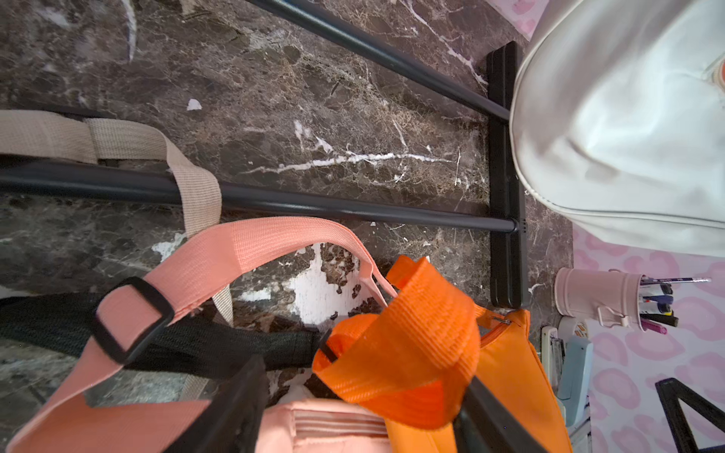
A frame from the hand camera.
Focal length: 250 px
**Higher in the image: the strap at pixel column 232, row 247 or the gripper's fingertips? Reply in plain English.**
The strap at pixel column 232, row 247 is higher in the image.

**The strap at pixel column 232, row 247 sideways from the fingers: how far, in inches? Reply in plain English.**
For the fingers to line up with the strap at pixel column 232, row 247, the hand should shift 3 in to the left.

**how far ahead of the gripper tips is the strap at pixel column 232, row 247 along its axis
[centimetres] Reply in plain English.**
The forward distance from the fingertips along the approach axis to the strap at pixel column 232, row 247 is 8 cm.

